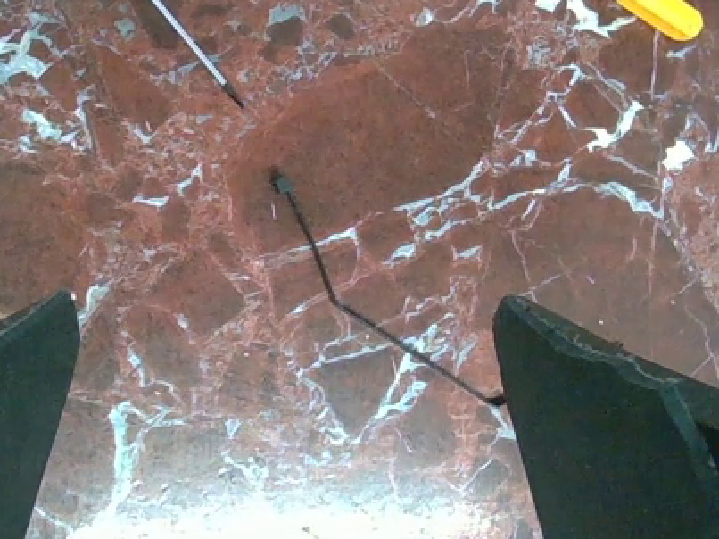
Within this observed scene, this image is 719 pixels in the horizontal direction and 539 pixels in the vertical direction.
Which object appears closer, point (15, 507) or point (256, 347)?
point (15, 507)

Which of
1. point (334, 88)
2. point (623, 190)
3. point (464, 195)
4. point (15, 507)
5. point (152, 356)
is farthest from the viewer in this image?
point (623, 190)

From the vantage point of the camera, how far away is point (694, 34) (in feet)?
1.252

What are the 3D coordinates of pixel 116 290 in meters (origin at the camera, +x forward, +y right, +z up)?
(0.288, -0.102, -0.009)

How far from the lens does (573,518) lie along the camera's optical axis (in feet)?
0.378

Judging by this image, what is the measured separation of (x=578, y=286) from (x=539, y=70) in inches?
4.47

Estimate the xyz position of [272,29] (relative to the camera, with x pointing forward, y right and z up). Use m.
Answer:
(0.304, -0.039, 0.108)

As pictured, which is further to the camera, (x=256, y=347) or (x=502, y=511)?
(x=502, y=511)

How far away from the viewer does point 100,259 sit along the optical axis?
11.18 inches

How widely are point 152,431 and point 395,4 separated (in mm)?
224

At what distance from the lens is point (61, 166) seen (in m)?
0.275

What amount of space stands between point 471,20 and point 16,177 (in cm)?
22.5

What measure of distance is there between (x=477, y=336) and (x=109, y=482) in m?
0.185

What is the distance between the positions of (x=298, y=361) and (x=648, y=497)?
23.9 centimetres

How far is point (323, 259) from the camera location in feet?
1.058

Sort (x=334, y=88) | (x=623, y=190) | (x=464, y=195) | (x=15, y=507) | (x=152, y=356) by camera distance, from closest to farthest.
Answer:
(x=15, y=507), (x=152, y=356), (x=334, y=88), (x=464, y=195), (x=623, y=190)

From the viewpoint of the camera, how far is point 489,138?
0.352 metres

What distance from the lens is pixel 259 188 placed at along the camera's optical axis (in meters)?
0.308

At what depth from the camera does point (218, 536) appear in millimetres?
314

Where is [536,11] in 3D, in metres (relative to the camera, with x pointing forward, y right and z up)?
(0.357, 0.090, 0.132)

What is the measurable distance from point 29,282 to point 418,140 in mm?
187

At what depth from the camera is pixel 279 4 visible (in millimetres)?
304
